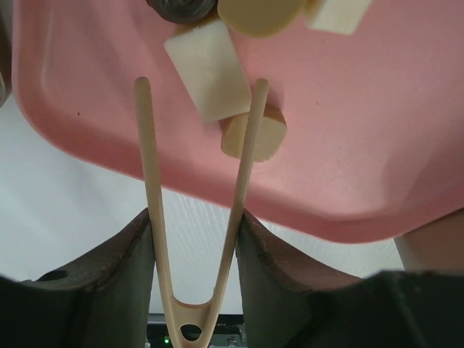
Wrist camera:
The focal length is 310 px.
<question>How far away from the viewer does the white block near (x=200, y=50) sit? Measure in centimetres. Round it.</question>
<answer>10 cm</answer>
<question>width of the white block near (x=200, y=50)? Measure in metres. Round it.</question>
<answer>0.02 m</answer>
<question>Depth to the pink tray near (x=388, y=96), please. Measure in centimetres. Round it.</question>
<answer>13 cm</answer>
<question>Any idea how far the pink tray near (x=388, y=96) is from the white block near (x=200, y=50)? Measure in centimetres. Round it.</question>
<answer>8 cm</answer>
